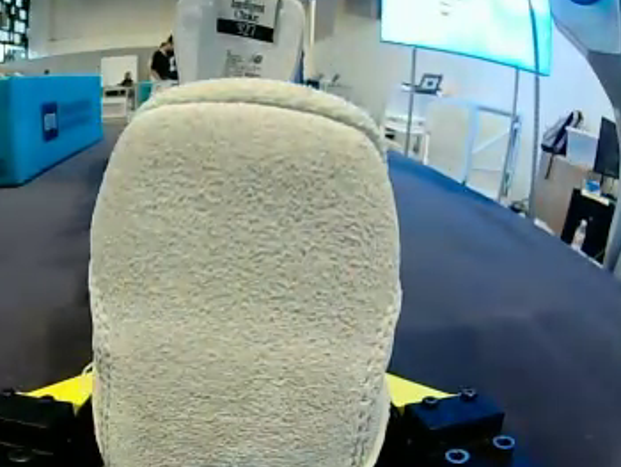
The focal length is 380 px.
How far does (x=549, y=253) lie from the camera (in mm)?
340

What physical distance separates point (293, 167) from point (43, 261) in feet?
0.765

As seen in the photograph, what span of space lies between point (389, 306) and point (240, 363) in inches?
1.29

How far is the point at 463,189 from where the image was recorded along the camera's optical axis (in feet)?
1.807

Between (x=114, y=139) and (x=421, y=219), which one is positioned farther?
(x=114, y=139)

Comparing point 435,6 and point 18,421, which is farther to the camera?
point 435,6

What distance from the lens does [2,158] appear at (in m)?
0.338

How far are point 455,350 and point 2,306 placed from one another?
258 millimetres

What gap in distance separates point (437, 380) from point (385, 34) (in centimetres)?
200.2

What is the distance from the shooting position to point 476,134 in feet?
10.398

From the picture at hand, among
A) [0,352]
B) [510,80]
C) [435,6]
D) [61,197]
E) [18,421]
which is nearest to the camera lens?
[18,421]

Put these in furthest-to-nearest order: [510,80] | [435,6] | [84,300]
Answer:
[510,80], [435,6], [84,300]

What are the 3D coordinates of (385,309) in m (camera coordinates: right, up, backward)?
(0.016, -0.016, -0.077)

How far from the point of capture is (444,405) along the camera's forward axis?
0.086 meters

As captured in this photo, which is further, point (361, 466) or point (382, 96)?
point (382, 96)

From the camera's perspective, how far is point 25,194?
1.093ft

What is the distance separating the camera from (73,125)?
515 millimetres

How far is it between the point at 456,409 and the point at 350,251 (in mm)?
51

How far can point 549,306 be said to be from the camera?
0.788 ft

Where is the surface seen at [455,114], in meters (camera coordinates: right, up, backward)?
(1.459, 1.140, -3.381)

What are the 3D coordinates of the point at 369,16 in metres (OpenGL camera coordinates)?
(0.983, 3.087, -4.752)

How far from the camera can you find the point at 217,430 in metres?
0.066

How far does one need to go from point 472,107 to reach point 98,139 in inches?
126.64
